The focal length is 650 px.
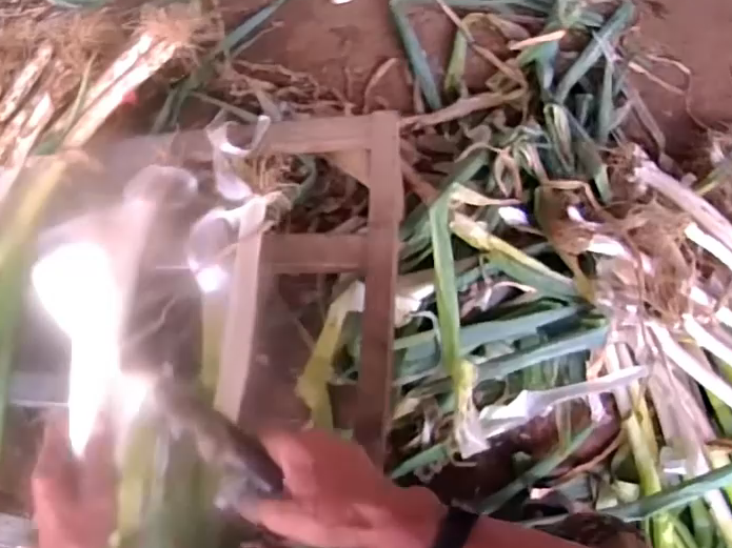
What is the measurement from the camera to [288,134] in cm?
74.1

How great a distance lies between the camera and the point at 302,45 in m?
1.217

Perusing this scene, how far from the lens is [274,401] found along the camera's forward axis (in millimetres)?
632

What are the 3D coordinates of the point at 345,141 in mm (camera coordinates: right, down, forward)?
(-20, -149, 722)

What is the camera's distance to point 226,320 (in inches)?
25.33

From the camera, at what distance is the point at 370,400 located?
0.614 meters

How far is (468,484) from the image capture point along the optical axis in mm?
855

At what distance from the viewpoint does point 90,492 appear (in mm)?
417

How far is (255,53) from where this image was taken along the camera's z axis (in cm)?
122.5

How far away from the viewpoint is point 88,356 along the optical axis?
0.434 meters
